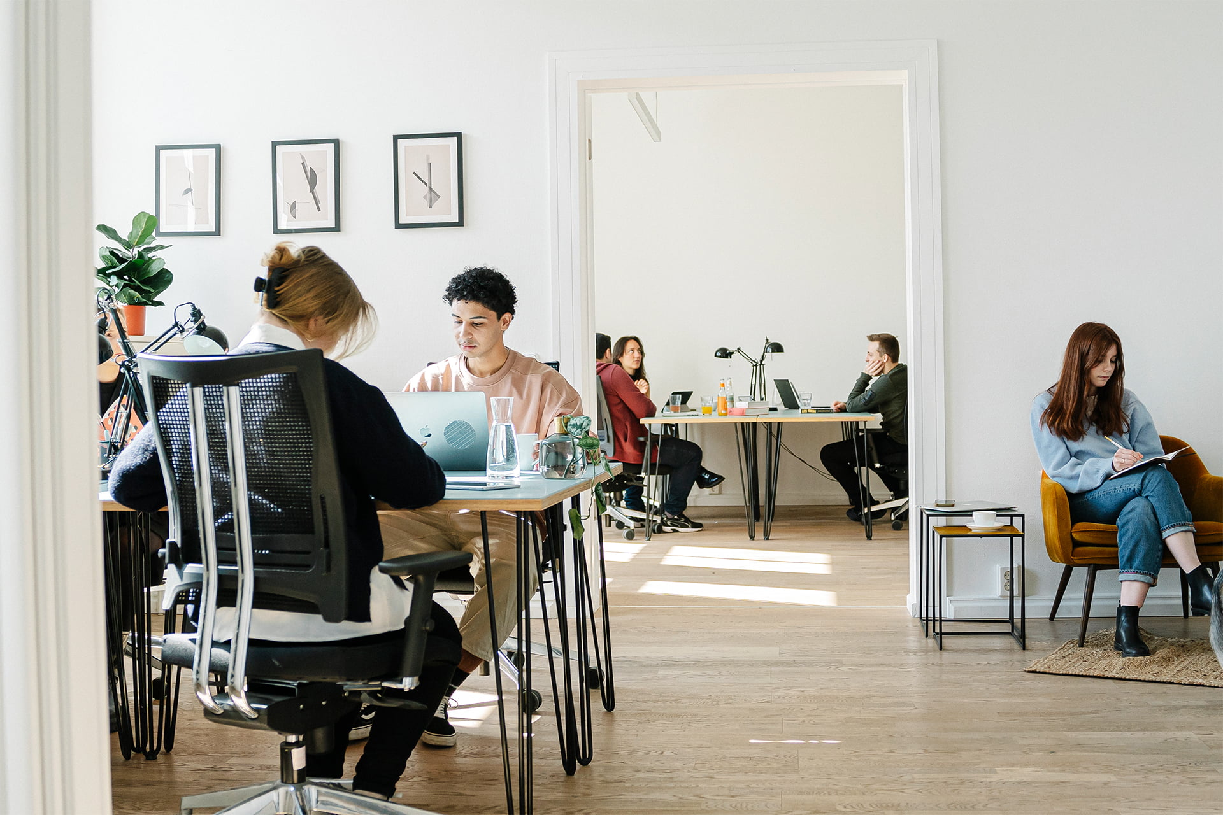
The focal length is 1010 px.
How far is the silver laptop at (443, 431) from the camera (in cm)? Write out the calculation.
Edges: (385, 396), (485, 396)
Real size ≈ 24.1 cm
Size in pixels = 485 - 385 = 100 px
Depth = focal length * real size / size in pixels = 1010 * 24.1 / 100 = 243.4 cm
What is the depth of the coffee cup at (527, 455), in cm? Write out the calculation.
Edges: (527, 433), (531, 471)
Real size ≈ 9.8 cm
Size in pixels = sqrt((531 - 527)^2 + (471 - 433)^2) = 38 px
Depth = focal length * real size / size in pixels = 1010 * 9.8 / 38 = 260.5 cm
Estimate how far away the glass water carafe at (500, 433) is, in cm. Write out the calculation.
Edges: (502, 396), (502, 480)
Real size ≈ 18.4 cm
Size in pixels = 480 - 396 = 84 px
Depth = focal length * real size / size in pixels = 1010 * 18.4 / 84 = 221.2 cm
